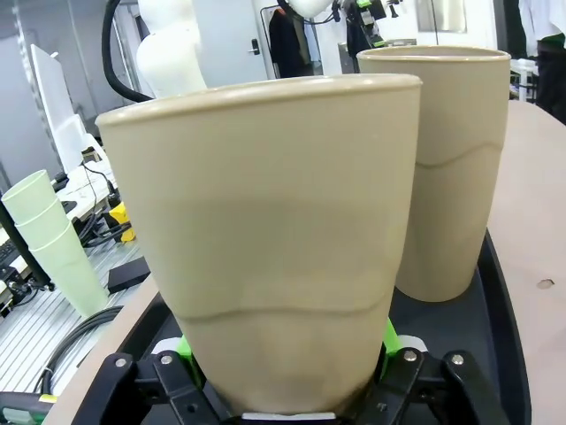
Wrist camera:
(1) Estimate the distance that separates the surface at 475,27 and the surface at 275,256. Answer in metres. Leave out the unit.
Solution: 4.446
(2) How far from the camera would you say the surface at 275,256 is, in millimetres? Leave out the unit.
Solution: 71
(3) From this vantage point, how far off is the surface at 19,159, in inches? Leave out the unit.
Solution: 70.9
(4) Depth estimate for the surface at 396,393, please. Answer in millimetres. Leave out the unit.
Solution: 79
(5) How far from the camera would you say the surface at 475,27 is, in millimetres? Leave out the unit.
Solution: 2988
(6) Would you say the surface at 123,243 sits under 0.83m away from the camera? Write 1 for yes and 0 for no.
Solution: 1
